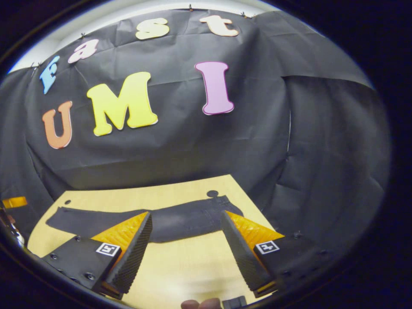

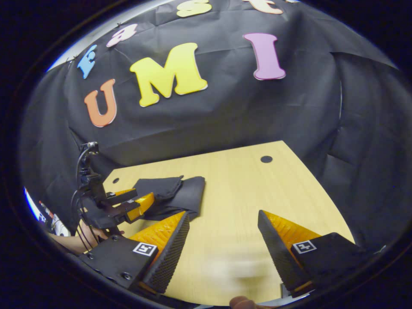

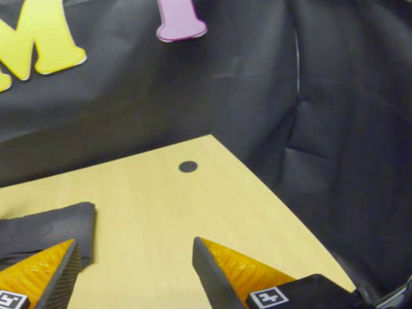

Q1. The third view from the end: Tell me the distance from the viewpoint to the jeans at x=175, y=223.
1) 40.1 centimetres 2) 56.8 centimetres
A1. 1)

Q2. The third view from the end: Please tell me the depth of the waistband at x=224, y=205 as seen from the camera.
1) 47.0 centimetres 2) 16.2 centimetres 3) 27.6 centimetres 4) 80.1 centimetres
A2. 1)

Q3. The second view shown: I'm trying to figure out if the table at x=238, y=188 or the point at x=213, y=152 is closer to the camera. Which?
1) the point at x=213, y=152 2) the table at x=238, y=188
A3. 2)

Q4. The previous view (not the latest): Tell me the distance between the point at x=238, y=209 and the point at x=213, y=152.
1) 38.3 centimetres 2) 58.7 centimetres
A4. 1)

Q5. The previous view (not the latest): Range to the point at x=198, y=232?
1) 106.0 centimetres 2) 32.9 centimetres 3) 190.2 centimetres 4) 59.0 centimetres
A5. 2)

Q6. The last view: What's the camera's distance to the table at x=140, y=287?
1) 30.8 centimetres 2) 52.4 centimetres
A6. 1)

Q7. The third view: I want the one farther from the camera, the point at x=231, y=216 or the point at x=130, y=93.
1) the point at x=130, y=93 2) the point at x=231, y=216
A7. 1)

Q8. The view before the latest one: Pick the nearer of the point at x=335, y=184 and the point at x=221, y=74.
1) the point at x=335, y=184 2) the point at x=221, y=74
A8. 2)

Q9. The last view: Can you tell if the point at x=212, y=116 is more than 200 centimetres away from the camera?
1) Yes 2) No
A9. 2)

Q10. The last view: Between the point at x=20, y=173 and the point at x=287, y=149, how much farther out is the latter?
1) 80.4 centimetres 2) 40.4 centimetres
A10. 2)

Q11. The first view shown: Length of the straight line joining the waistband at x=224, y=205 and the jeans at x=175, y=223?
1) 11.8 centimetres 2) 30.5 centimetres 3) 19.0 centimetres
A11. 3)

